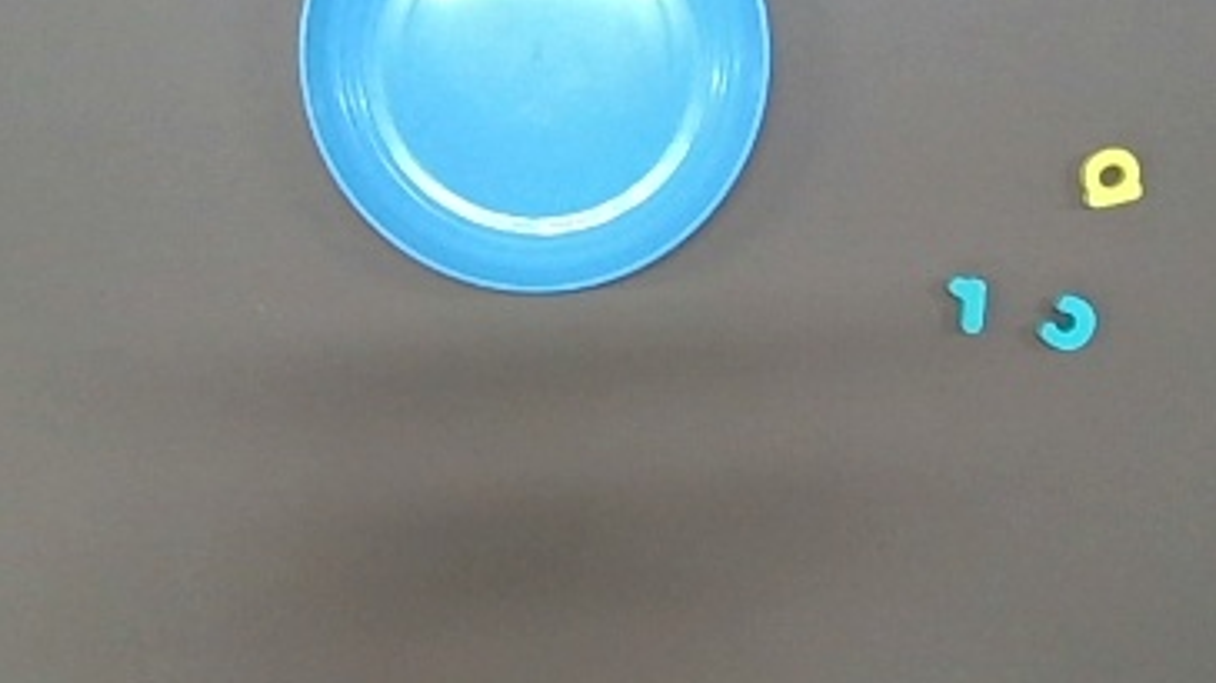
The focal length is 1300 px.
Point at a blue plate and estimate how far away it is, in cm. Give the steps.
Pixel: (531, 38)
Opposite edges: (301, 54), (767, 54)
Apparent span = 767 - 301 = 466 px
Physical span: about 19.6 cm
Depth = focal length * physical span / apparent span = 1300 * 19.6 / 466 = 54.7 cm
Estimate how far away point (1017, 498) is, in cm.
60.6
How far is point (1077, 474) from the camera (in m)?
0.604
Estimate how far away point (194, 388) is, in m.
0.594
